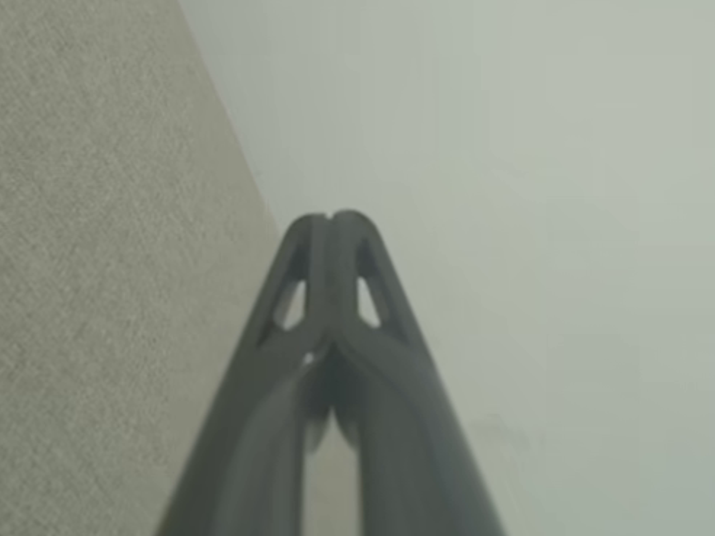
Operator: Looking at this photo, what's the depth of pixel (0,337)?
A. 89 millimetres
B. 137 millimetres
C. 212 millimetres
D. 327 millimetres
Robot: C
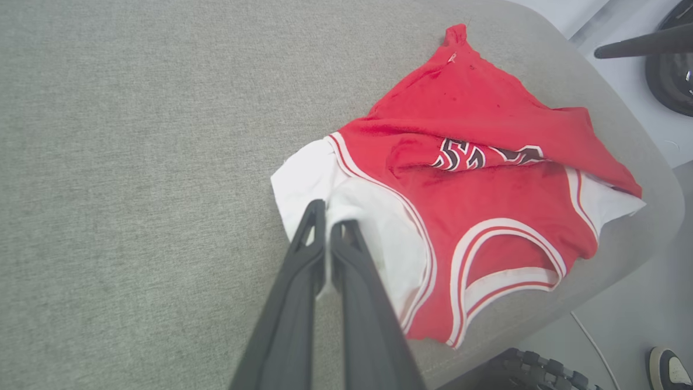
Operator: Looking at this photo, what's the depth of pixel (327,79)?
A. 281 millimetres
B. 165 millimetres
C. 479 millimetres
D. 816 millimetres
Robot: A
